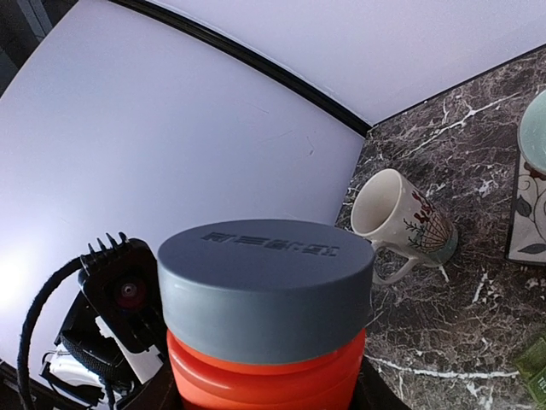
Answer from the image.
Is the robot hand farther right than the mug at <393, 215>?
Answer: no
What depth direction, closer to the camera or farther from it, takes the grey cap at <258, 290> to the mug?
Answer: farther
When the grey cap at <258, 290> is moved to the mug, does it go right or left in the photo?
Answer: right
